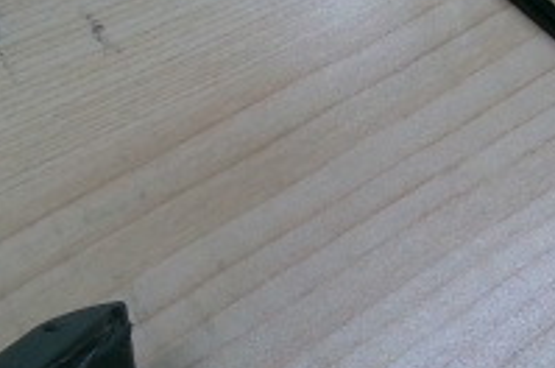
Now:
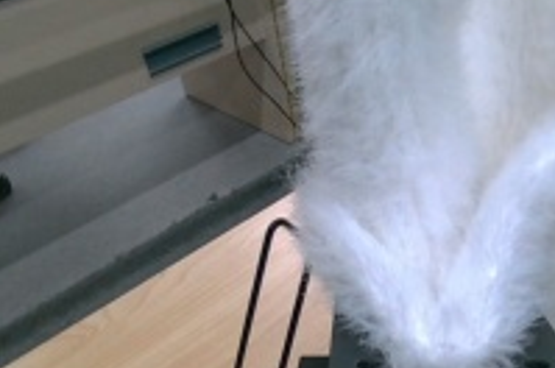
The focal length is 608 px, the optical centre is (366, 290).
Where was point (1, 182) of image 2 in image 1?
out of view
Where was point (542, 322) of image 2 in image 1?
moved
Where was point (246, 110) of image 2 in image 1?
out of view
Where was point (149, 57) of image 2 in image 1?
out of view
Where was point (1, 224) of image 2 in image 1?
out of view
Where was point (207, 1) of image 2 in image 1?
out of view
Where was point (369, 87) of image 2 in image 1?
out of view
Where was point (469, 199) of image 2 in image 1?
out of view
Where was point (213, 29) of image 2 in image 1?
out of view
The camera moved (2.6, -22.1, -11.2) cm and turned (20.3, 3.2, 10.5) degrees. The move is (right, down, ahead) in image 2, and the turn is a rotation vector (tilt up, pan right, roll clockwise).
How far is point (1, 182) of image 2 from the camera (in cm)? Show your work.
In image 1: out of view, so can't triangulate
Estimated depth: about 168.7 cm
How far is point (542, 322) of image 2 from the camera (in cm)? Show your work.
In image 1: it moved, so can't triangulate
Estimated depth: about 9.6 cm
